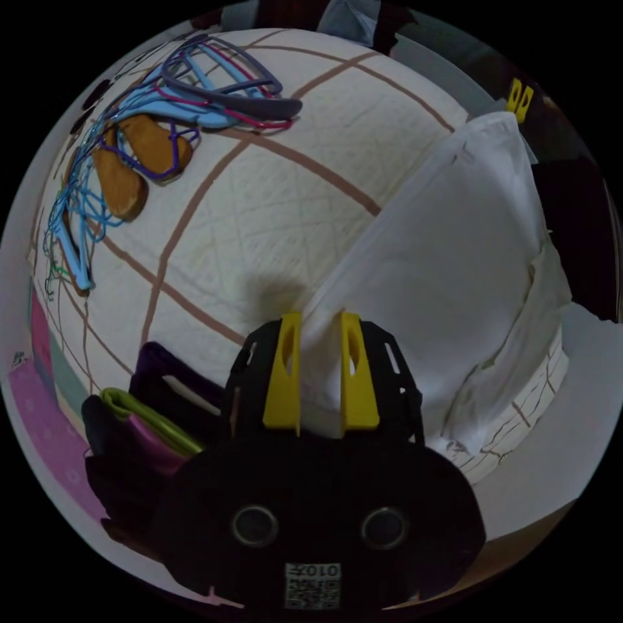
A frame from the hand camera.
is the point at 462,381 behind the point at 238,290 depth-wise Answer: Yes.
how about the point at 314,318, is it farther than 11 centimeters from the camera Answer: Yes.
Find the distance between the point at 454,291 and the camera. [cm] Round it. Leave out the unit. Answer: 15
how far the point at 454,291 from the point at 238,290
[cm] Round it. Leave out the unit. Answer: 20
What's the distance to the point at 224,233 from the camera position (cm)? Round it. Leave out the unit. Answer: 13
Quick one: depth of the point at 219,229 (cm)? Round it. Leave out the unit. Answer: 13
